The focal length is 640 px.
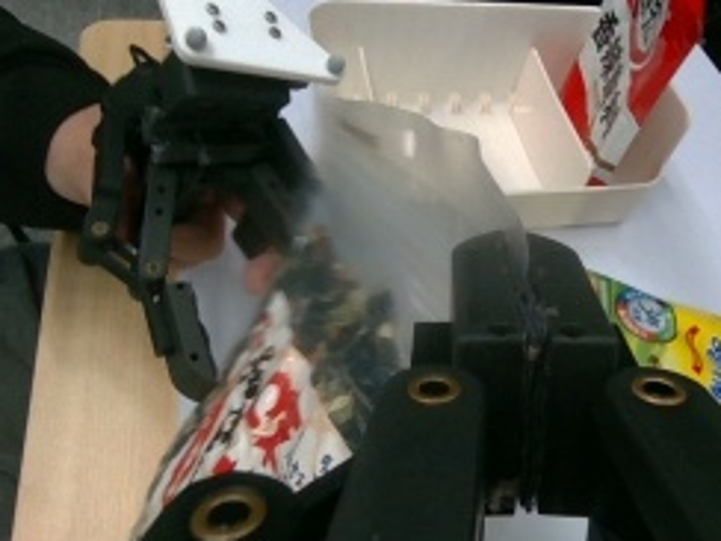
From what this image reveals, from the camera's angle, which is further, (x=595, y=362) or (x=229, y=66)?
(x=229, y=66)

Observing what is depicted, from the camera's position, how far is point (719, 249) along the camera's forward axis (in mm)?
443

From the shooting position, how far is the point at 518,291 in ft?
0.278

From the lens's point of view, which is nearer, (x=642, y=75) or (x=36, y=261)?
(x=642, y=75)

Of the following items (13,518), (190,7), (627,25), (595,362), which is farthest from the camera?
(627,25)

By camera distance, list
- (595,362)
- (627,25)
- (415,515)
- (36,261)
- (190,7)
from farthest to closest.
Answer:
(36,261), (627,25), (190,7), (595,362), (415,515)

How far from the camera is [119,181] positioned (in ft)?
0.809

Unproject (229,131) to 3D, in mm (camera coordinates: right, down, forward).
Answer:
(-52, -56, 267)

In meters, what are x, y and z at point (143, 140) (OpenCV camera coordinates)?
(-0.082, -0.050, 0.257)

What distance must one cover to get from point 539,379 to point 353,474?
2.8 centimetres

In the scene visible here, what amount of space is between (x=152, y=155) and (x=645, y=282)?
32.2cm

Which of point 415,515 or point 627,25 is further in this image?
point 627,25

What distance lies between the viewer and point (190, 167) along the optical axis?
10.29 inches

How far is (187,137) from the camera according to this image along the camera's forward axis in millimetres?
258

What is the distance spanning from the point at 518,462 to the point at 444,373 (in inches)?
0.65

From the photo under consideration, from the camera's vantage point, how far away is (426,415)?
0.218 ft

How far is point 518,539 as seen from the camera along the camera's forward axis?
313 mm

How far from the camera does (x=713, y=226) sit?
0.456 m

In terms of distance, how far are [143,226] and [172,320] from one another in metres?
0.038

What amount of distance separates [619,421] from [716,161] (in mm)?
526

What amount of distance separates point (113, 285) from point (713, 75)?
0.550 metres

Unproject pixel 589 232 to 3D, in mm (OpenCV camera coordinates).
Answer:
(163, -27, 440)

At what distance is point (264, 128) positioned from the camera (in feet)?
0.907
